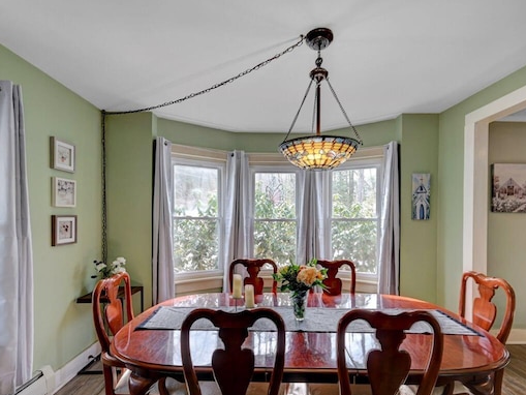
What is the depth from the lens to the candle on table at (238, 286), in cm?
225.0
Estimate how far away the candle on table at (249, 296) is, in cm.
198.0
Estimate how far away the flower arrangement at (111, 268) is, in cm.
305.1
